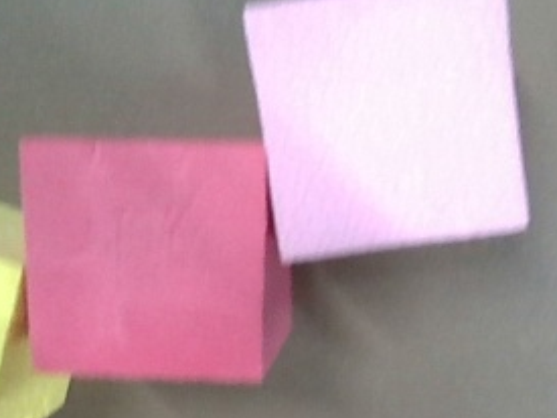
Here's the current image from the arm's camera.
The point at (282, 205) has a depth from the camera of 192 millimetres.
The distance between the lens and the point at (454, 272) is 247 millimetres.
Out of the point at (237, 151) and the point at (545, 301), the one further from the camera is the point at (545, 301).
When the point at (379, 61) and the point at (9, 35) are compared by distance to the camera, the closer is the point at (379, 61).
The scene depth at the point at (292, 5) is 188 millimetres.
The point at (545, 301) and the point at (454, 272) sit about 31 millimetres from each other.
